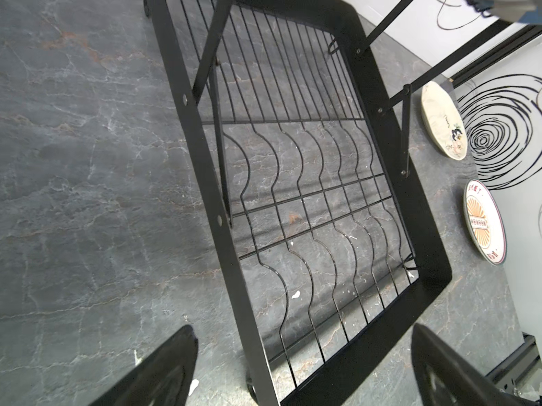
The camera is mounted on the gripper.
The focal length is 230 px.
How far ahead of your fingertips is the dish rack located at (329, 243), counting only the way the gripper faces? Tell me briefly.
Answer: Roughly 184 mm.
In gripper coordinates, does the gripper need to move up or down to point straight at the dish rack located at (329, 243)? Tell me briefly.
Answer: Move down.
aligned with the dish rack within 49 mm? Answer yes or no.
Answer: no
